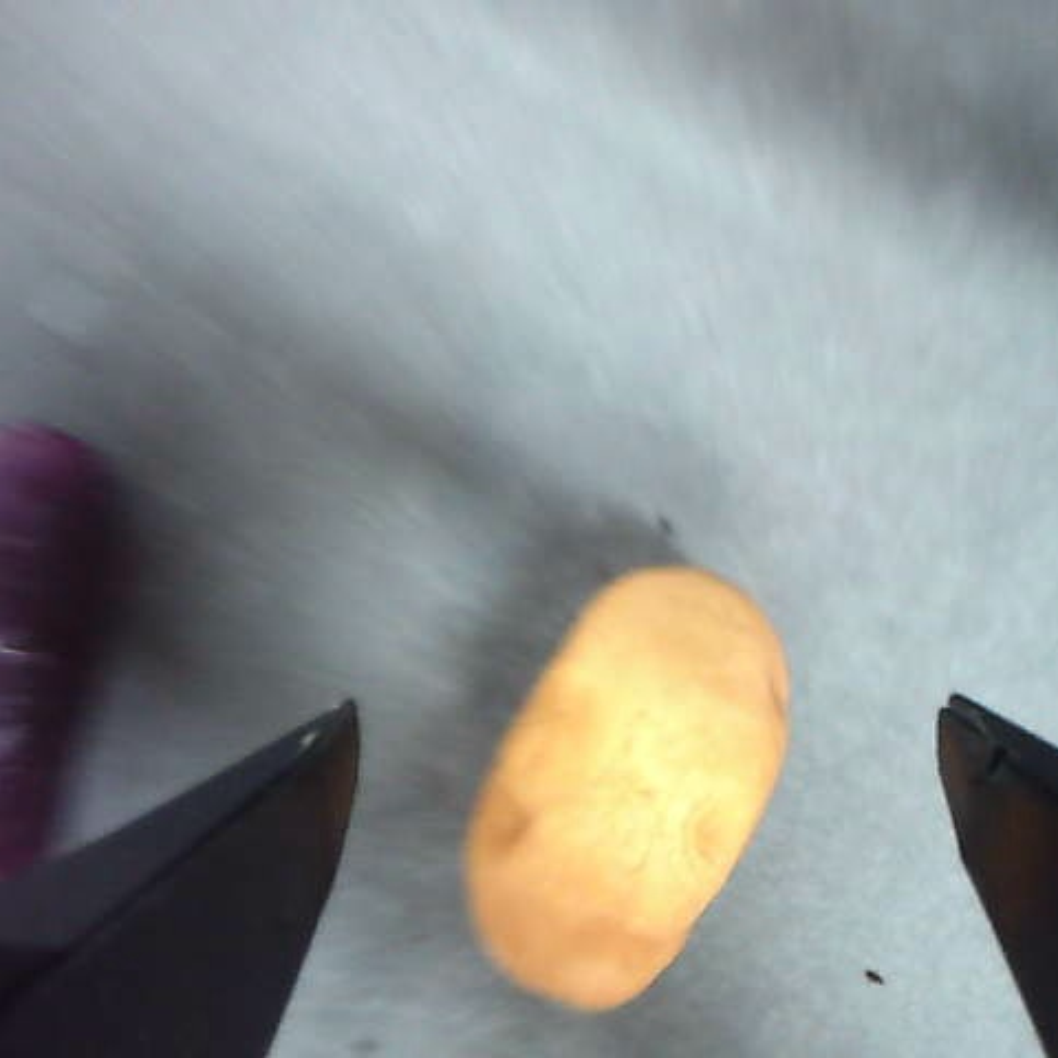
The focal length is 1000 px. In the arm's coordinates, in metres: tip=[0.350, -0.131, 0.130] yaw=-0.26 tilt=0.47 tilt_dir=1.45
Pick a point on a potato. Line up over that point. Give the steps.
Potato: at (629, 781)
Going straight down, the gripper lands at: (673, 703)
Offset right in the image ≈ -0.009 m
Offset up in the image ≈ -0.015 m
Image right, in the arm's axes = (cos(yaw), sin(yaw)) = (cos(-0.26), sin(-0.26)) = (0.966, -0.257)
Image up, in the arm's axes = (-sin(yaw), cos(yaw)) = (0.257, 0.966)
Move = offset right · image right + offset up · image up = -0.009 · (0.966, -0.257) + (-0.015) · (0.257, 0.966) = (-0.013, -0.012) m
New position = tip + move = (0.350, -0.131) + (-0.013, -0.012) = (0.337, -0.143) m
Distance to move = √((-0.013)² + (-0.012)²) = 0.018 m
Lined up before the move (within 0.02 m)? 0.018 < 0.02, so yes
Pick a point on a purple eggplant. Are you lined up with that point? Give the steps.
Purple eggplant: at (5, 638)
Going straight down, the gripper lands at: (673, 703)
Offset right in the image ≈ -0.151 m
Offset up in the image ≈ 0.014 m
Image right, in the arm's axes = (cos(yaw), sin(yaw)) = (cos(-0.26), sin(-0.26)) = (0.966, -0.257)
Image up, in the arm's axes = (-sin(yaw), cos(yaw)) = (0.257, 0.966)
Move = offset right · image right + offset up · image up = -0.151 · (0.966, -0.257) + 0.014 · (0.257, 0.966) = (-0.142, 0.052) m
New position = tip + move = (0.350, -0.131) + (-0.142, 0.052) = (0.208, -0.079) m
Distance to move = √((-0.142)² + 0.052²) = 0.151 m
Lined up (within 0.02 m)? 0.151 ≥ 0.02, so no
